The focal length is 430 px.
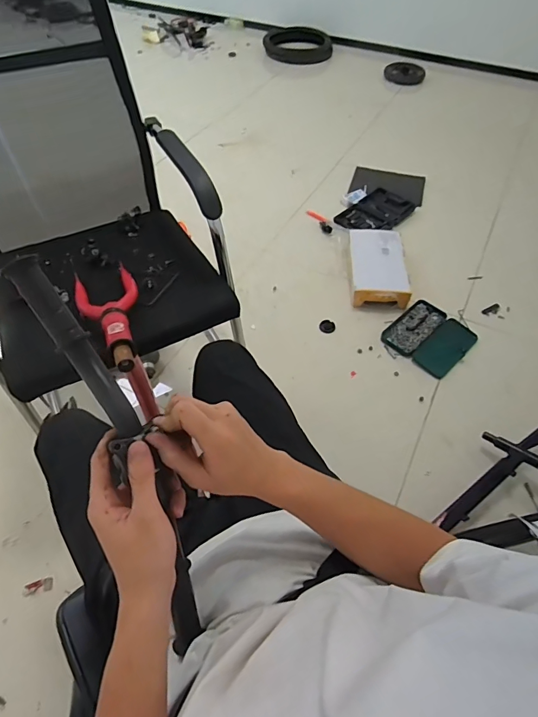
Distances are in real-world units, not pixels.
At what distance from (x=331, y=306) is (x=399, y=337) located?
26.5 centimetres

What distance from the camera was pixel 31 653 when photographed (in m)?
0.920

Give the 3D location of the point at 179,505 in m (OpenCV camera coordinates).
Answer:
(-0.083, 0.136, 0.394)

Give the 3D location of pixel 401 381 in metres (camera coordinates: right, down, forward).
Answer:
(0.416, 0.071, 1.334)

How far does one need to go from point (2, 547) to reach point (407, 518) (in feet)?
3.346

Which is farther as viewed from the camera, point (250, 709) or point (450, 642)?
point (250, 709)

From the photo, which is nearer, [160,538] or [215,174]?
[160,538]

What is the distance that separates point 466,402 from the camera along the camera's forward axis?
126.8 cm

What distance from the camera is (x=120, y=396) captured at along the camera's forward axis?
1.263ft

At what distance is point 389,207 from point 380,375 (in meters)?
0.875

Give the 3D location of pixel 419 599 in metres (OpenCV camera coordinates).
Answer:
(0.125, 0.199, 0.353)

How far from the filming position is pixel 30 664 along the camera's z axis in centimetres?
91.0

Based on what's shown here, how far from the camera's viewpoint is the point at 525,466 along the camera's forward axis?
113.0 cm

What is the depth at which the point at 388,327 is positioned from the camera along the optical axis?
1468mm

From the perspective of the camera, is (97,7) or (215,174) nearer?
(97,7)

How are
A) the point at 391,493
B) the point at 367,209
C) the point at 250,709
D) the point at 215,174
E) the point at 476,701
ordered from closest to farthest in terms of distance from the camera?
the point at 476,701
the point at 250,709
the point at 391,493
the point at 367,209
the point at 215,174

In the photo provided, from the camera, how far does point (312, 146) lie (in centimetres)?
233.6

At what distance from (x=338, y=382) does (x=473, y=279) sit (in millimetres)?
706

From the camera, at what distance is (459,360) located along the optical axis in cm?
138.1

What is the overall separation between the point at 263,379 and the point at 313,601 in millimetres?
440

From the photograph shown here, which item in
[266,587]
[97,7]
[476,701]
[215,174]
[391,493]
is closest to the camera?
[476,701]

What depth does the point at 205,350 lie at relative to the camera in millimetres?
820

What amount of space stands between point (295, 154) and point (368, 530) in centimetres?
225.4
